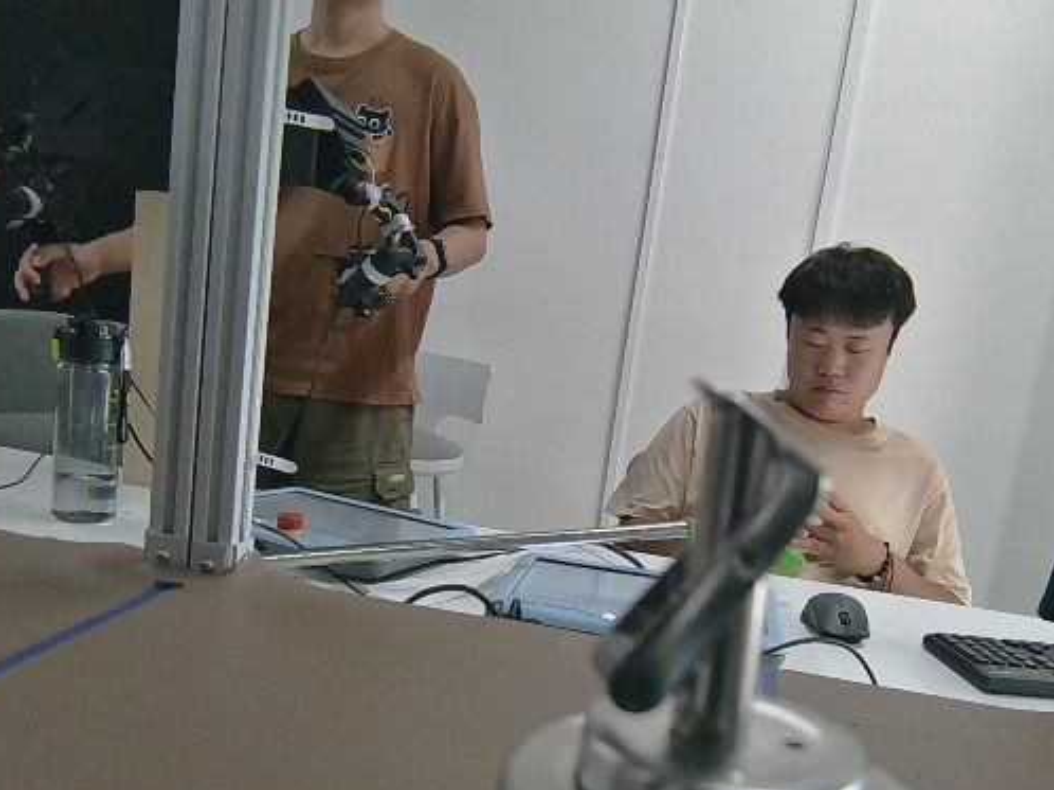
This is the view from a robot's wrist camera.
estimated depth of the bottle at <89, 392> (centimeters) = 111.8
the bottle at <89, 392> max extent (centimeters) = 23.6
